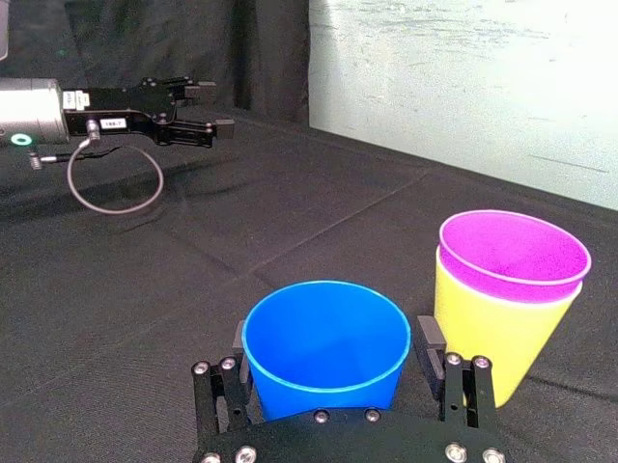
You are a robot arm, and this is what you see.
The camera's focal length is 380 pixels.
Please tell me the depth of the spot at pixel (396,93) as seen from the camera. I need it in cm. Approximately 83.1 centimeters.
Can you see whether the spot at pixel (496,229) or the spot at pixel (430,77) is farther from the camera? The spot at pixel (430,77).
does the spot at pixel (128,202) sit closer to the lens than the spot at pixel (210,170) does Yep.
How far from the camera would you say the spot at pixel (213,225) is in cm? Approximately 38.0 centimeters.
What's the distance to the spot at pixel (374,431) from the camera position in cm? Approximately 11.7 centimeters.
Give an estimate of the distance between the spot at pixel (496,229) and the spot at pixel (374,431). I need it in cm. Approximately 13.2 centimeters.
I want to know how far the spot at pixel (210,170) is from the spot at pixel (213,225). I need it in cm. Approximately 15.4 centimeters.
